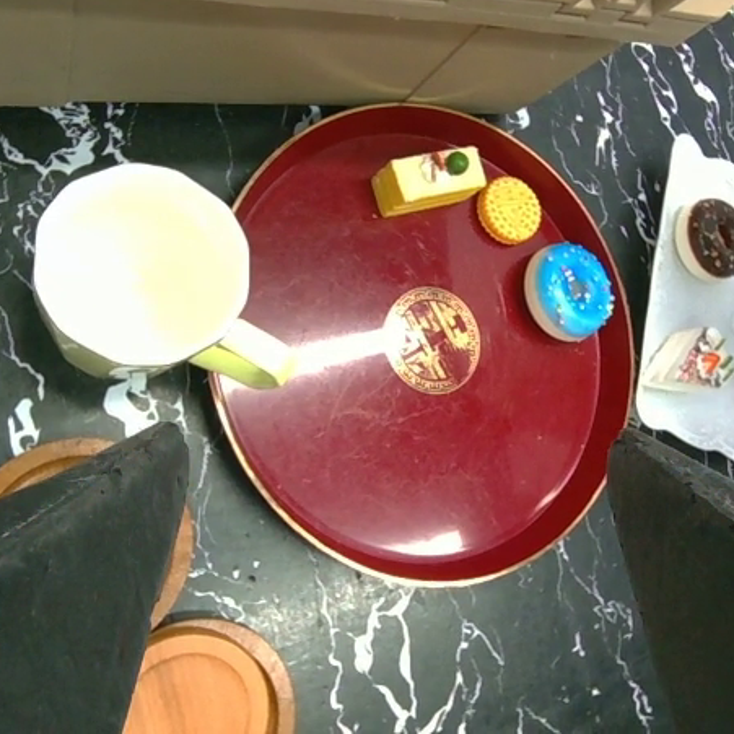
Which sideways nudge to the blue doughnut @ column 568, row 290 is the risky one with the chocolate doughnut @ column 713, row 233 nearby, right or left from the camera's view?
=> right
If you walked around to the far side and faced the camera, would the chocolate doughnut @ column 713, row 233 be on your left or right relative to the blue doughnut @ column 568, row 290?
=> left
